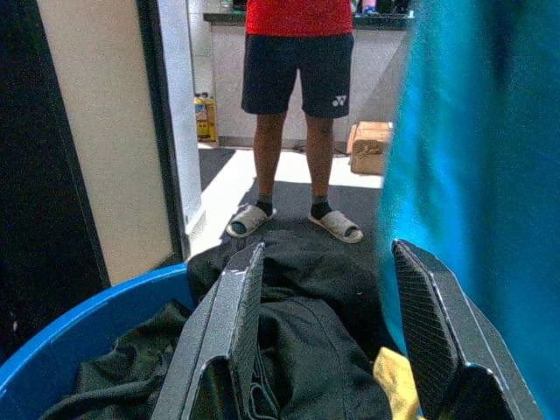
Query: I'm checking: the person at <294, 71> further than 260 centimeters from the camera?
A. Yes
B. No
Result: B
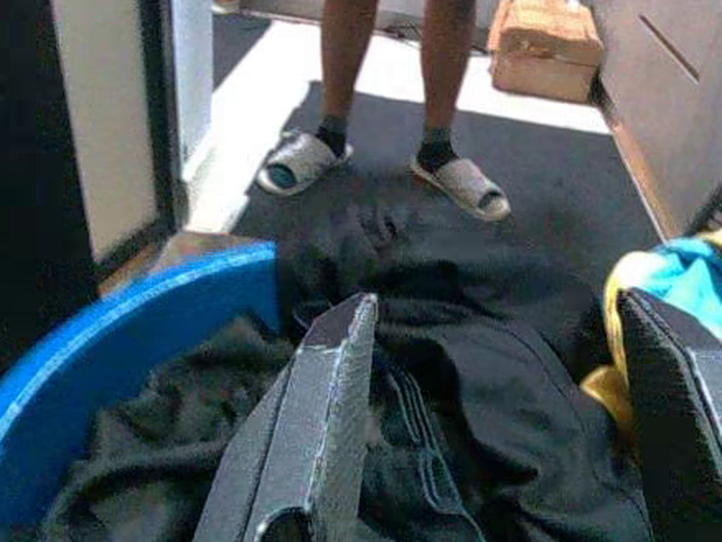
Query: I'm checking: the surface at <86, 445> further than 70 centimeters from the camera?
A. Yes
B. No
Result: B
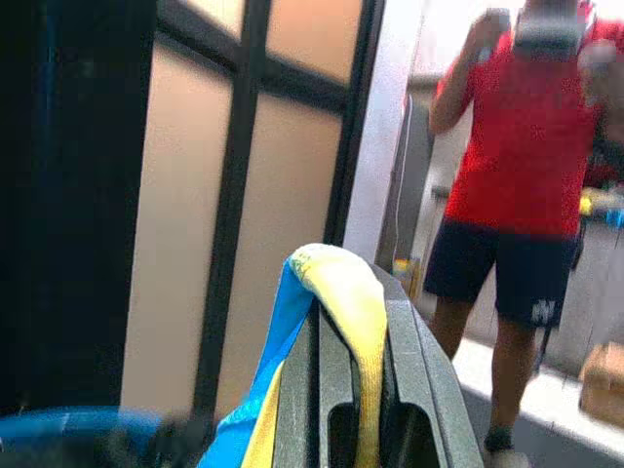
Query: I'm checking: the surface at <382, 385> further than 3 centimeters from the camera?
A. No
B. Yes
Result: B
